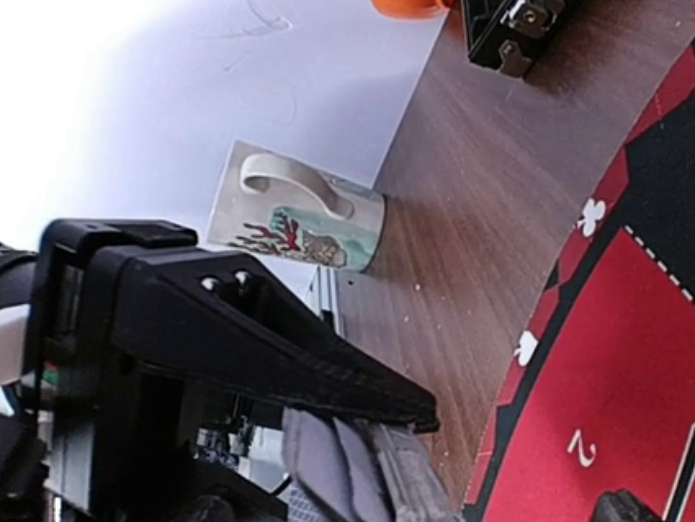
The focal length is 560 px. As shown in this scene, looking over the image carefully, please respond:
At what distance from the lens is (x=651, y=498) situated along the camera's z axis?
133mm

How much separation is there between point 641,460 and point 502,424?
8.0 cm

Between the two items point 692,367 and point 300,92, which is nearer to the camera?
point 692,367

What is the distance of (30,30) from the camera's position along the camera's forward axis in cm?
49.3

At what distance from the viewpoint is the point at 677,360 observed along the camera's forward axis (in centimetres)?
13.9

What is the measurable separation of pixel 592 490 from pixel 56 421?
15.7 cm

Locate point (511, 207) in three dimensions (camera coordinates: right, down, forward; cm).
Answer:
(8.0, -2.6, 26.2)

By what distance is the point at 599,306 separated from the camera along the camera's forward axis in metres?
0.18

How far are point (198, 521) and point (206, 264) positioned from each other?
0.07m

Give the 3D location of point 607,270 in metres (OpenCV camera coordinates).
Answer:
(0.090, 0.004, 0.179)

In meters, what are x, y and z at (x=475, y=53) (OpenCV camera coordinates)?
(0.065, -0.108, 0.270)

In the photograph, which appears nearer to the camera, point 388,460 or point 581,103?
point 388,460

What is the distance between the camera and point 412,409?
130mm

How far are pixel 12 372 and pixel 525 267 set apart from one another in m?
0.20

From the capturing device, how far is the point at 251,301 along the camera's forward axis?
6.13 inches

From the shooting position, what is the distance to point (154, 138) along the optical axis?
576mm

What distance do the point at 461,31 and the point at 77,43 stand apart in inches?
15.49

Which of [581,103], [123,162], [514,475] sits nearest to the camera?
[514,475]

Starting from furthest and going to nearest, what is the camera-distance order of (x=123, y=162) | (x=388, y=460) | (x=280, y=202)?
(x=123, y=162)
(x=280, y=202)
(x=388, y=460)

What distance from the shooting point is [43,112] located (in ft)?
1.80

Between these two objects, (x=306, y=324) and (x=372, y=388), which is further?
(x=306, y=324)

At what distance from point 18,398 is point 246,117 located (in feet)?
1.56

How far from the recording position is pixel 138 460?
14.6 cm
